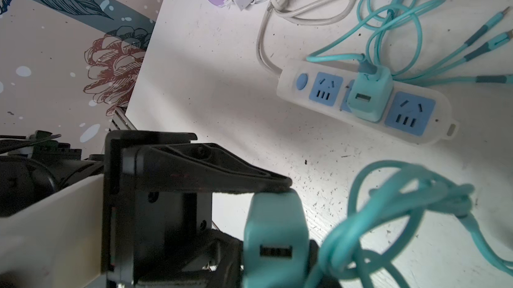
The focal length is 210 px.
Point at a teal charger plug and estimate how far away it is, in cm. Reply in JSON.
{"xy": [276, 229], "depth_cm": 8.0}
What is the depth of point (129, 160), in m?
0.112
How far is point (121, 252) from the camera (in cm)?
11.0
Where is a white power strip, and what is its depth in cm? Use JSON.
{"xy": [416, 120], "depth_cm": 19.7}
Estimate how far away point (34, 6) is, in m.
0.457
